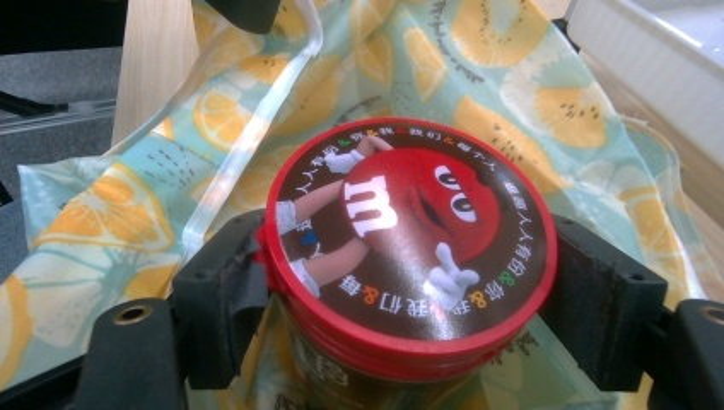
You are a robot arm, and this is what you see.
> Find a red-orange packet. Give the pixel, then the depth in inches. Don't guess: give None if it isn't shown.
None
